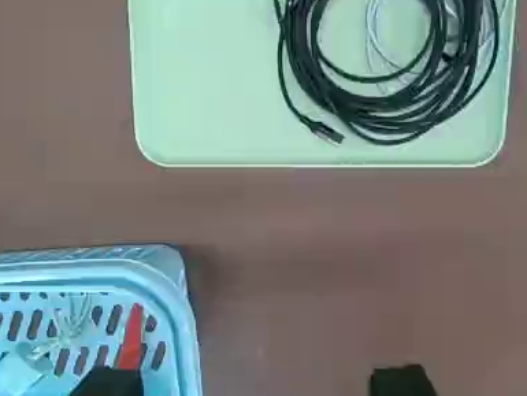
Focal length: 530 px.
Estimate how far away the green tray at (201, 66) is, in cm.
52.6
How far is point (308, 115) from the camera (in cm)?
54.3
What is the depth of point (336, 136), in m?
0.545
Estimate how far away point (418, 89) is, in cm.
52.9
